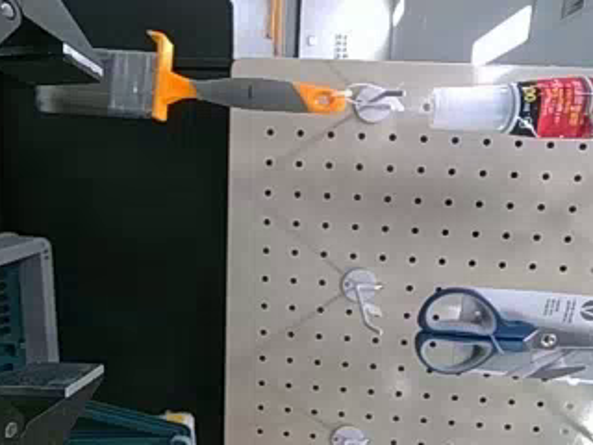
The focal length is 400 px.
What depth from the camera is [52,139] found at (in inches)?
16.23

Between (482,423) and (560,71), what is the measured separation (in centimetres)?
35.4

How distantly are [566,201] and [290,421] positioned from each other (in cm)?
35.6

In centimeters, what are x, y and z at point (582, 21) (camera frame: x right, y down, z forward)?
(52.7, -37.1, 74.0)

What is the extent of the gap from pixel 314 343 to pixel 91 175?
289mm

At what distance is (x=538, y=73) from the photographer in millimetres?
360

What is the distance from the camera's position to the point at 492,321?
307 mm

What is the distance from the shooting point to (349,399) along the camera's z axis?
16.63 inches

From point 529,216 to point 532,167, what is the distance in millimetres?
45

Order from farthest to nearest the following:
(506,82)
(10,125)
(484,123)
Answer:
(10,125)
(506,82)
(484,123)

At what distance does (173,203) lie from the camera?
417mm

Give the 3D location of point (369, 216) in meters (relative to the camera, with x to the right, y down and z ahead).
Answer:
(0.071, -0.006, 0.391)

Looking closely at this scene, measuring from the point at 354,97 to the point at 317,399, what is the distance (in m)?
0.31

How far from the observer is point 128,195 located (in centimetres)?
41.6

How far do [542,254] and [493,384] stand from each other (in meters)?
0.14

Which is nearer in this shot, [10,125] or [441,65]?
[441,65]

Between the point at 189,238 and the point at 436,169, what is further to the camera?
the point at 189,238

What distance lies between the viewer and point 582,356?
31.3 cm

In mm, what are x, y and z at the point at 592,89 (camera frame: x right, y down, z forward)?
(198, -89, 268)

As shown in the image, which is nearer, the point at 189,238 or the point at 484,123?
the point at 484,123

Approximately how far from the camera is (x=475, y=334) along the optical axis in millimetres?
307

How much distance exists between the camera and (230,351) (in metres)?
0.42

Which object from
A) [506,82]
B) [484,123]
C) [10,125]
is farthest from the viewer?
[10,125]
